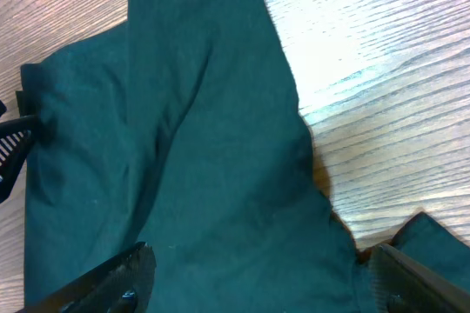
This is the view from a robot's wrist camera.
Question: Do you need to move left to be aligned with the cloth at (170, 159)?
Answer: yes

Question: From where this photo was taken, how far away is the cloth at (170, 159), in centimetres? A rough figure will do.
Answer: around 29cm

